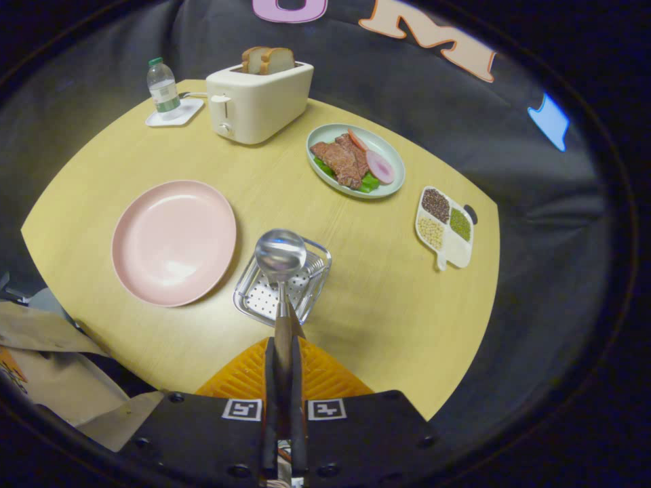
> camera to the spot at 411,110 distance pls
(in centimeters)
50.0 centimeters.
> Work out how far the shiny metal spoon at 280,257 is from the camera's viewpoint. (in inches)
7.3 inches.
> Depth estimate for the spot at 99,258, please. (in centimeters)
23.3 centimeters.
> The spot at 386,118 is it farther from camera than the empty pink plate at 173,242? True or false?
True.
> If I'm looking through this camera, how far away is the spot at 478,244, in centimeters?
44.0 centimeters.
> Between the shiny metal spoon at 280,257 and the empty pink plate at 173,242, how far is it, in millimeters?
208 millimeters.
